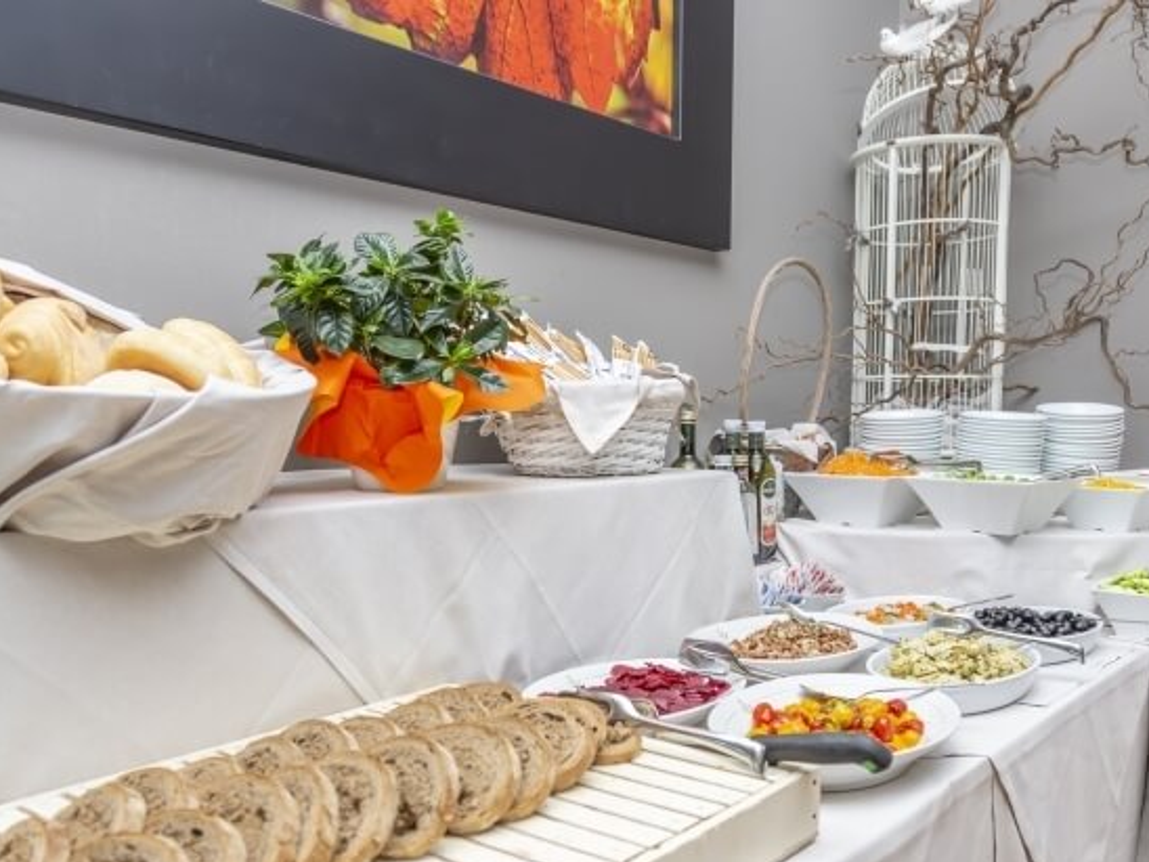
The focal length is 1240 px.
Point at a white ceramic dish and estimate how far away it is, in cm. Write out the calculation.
Pixel: (841, 686)
Opposite edges: (713, 705), (952, 733)
Apparent size = √((952 - 713)² + (733 - 705)²) = 241 px
Physical size ≈ 23.8 cm
Depth = focal length · physical size / apparent size = 1240 · 23.8 / 241 = 122.5 cm
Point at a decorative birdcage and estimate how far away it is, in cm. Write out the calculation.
Pixel: (927, 244)
Opposite edges: (927, 55), (927, 403)
Apparent size = 403 - 55 = 348 px
Physical size ≈ 69.0 cm
Depth = focal length · physical size / apparent size = 1240 · 69.0 / 348 = 245.9 cm
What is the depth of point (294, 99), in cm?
144.0
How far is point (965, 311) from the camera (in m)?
2.44
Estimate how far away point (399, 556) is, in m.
1.25
